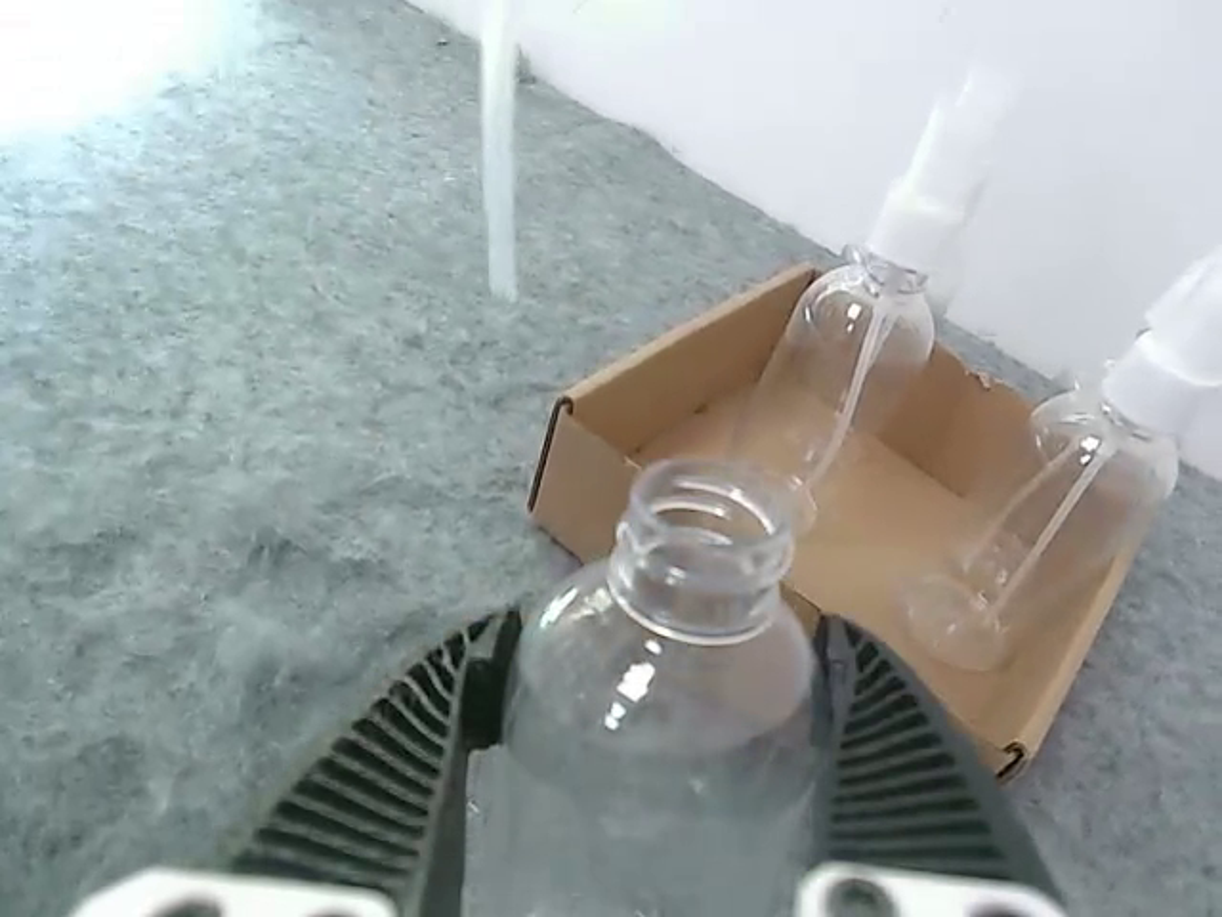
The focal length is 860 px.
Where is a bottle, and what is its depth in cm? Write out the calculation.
Position in the image: (655, 782)
Opposite edges: (510, 688), (812, 688)
Span in the image = 812 - 510 = 302 px
Real span ≈ 4.0 cm
Depth = focal length × real span / span in the image = 860 × 4.0 / 302 = 11.4 cm
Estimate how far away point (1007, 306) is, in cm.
41.9
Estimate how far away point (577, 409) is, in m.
0.245
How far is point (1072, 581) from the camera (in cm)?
25.5
